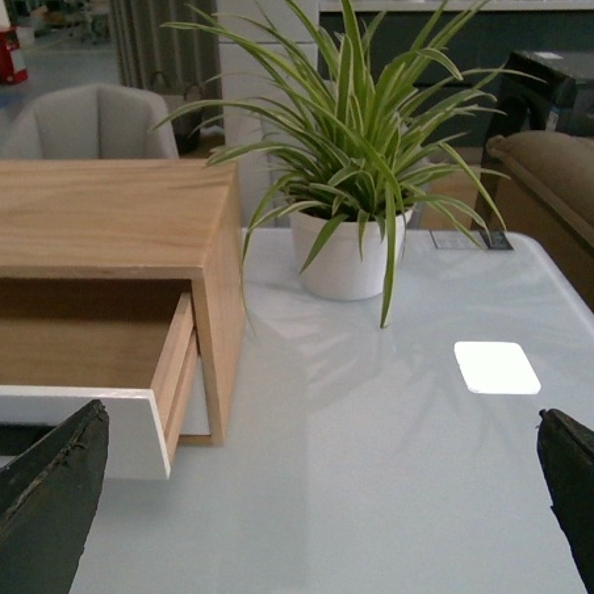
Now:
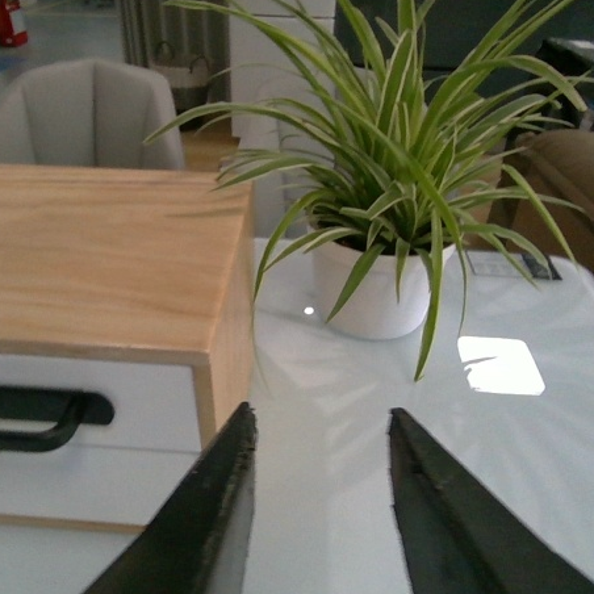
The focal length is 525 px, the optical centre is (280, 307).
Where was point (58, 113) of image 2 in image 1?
[66, 132]
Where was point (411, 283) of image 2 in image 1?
[374, 246]
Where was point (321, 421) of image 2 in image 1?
[302, 361]
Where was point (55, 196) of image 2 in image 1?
[79, 179]
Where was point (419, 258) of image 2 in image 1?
[377, 222]
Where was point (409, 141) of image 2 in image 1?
[363, 128]
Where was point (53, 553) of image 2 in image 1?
hidden
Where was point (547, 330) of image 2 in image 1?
[497, 288]
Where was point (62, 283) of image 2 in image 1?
[91, 231]
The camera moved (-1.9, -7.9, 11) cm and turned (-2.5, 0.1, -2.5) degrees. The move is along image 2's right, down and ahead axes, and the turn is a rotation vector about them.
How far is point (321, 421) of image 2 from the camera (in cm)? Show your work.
Same point in image 1: (302, 361)
Lens distortion: small
Without the rotation = (302, 361) rotated by (2.5, -0.1, 2.5) degrees = (299, 339)
Disparity in y = 339 - 421 = -82 px
Pixels from centre = 339 - 307 = 32 px
Depth = (focal length * move down - pixels from centre * move ahead) / disparity = (525 * (-7.9) - 32 * 11) / (-82) = (-4147.5 - 352) / (-82) = -4499.5 / (-82) = 54.9 cm
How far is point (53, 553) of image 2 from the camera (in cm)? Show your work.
Same point in image 1: hidden, so can't triangulate
Depth by eye ~ 40.9 cm
